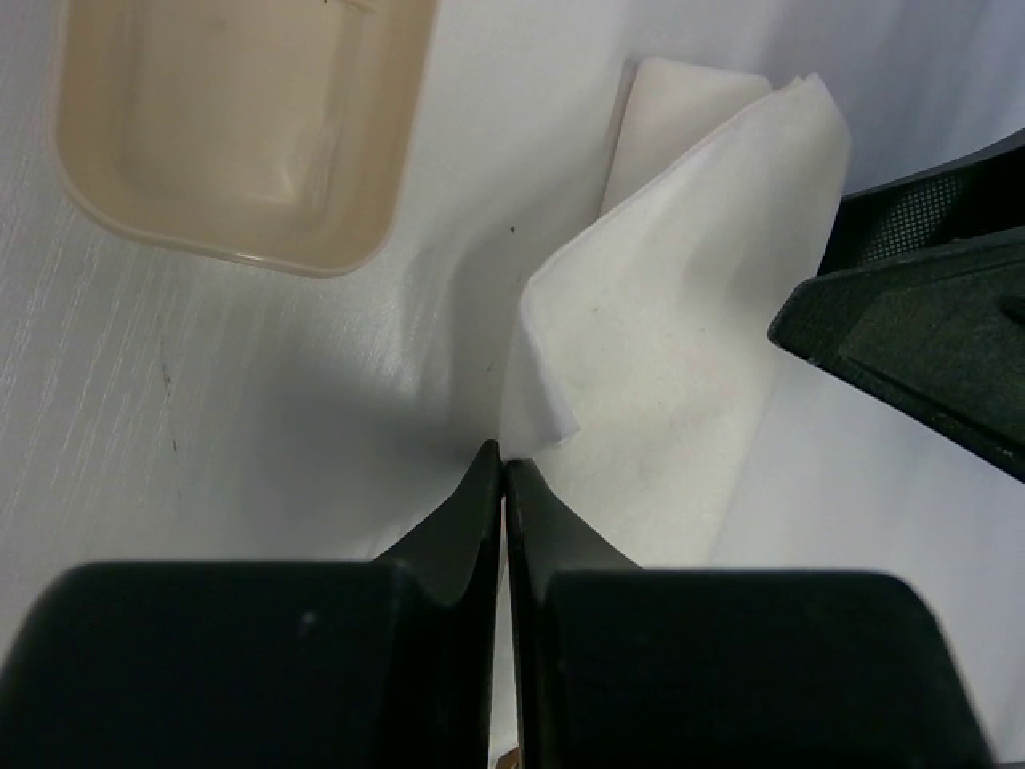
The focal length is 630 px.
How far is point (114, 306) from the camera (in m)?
0.105
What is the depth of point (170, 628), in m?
0.033
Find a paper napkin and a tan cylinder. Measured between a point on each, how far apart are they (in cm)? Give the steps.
Paper napkin: at (673, 353), depth ~ 15.1 cm
Tan cylinder: at (241, 128), depth ~ 10.8 cm
Difference across the image ~ 9.3 cm
Depth difference = 15.1 - 10.8 = 4.3 cm
Total distance = sqrt(difference across the image**2 + depth difference**2) = sqrt(9.3**2 + 4.3**2) = 10.2 cm
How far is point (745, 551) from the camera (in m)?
0.207
